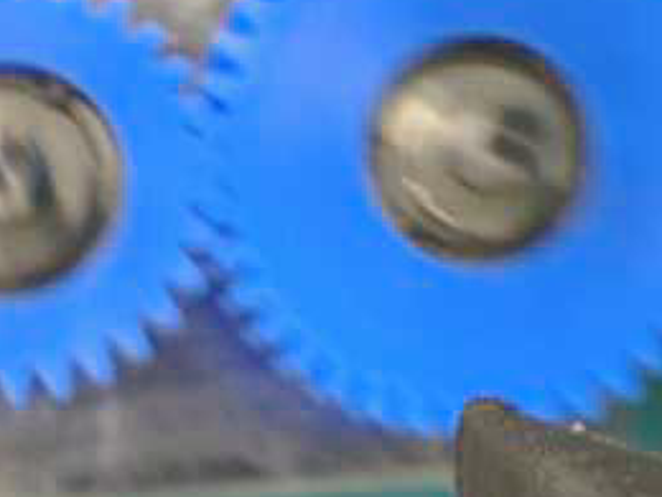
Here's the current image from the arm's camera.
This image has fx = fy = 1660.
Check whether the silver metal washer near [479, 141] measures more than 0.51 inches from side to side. yes
